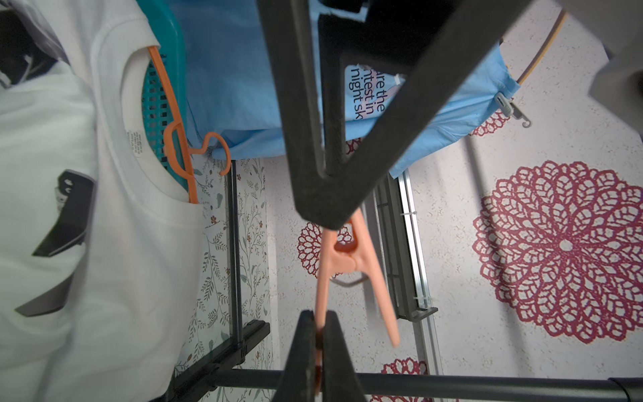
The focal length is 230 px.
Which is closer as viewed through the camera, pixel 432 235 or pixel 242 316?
pixel 242 316

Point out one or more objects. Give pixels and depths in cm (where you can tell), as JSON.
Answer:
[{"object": "peach-pink clothespin", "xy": [342, 265], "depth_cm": 10.0}, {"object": "orange hanger", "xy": [177, 139]}]

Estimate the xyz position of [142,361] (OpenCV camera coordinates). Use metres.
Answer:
(-0.151, 0.131, 0.192)

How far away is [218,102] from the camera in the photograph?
39.6 cm

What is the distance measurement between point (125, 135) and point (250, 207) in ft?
1.34

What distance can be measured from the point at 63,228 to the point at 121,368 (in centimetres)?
12.0

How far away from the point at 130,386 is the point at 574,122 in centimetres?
92.2

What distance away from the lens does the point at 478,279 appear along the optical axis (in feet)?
1.85

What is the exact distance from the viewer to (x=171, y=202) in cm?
24.2

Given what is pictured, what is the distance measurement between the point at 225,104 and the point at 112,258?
29.2cm

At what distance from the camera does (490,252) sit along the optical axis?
0.56 meters

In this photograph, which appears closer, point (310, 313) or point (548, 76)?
point (310, 313)

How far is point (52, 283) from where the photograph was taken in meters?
0.13

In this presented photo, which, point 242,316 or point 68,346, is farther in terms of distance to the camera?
point 242,316

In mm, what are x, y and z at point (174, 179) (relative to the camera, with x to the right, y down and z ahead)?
(-167, -19, 261)

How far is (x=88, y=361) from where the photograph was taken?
0.16 m

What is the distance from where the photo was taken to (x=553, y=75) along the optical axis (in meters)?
0.57

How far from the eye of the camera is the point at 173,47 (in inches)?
11.13
